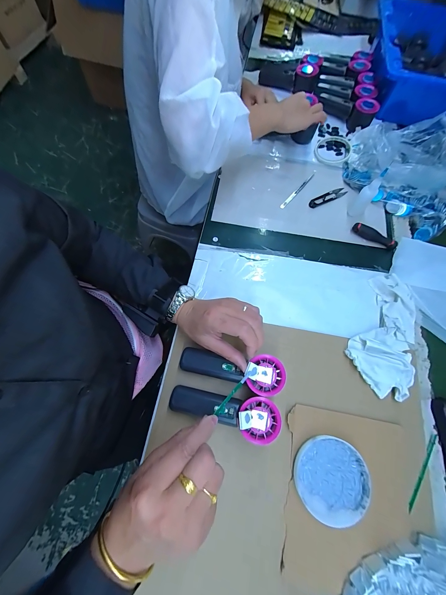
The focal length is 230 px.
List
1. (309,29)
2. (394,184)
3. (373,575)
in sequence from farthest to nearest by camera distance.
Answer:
(309,29) > (394,184) > (373,575)

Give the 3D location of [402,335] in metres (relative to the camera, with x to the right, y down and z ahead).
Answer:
(0.312, 0.065, 0.402)

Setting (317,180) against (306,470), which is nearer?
(306,470)

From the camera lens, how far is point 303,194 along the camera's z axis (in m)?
0.527

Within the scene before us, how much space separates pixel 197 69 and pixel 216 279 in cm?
31.8

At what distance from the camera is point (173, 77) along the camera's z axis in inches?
13.00

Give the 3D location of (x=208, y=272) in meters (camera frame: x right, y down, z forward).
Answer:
(-0.029, -0.049, 0.448)

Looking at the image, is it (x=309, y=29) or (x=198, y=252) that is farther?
(x=309, y=29)

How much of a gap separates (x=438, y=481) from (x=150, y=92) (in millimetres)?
831

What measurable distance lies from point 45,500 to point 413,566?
1.385ft

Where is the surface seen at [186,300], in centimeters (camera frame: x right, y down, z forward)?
(-5.7, 0.5, 36.5)

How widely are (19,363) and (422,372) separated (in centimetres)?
54.9

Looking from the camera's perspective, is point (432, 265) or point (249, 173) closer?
point (432, 265)

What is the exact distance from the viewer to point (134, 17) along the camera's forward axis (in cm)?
39.9

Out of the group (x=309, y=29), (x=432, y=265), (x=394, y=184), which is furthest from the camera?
(x=309, y=29)

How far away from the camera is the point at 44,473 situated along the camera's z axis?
0.595 ft

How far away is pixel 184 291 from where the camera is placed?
0.371 meters

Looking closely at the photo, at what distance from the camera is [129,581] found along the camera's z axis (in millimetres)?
201

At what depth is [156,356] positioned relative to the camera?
1.527 ft

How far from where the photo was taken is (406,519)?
12.47 inches

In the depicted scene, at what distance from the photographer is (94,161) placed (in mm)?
1465

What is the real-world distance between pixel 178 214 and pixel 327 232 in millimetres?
411

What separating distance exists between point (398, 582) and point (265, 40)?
4.129ft
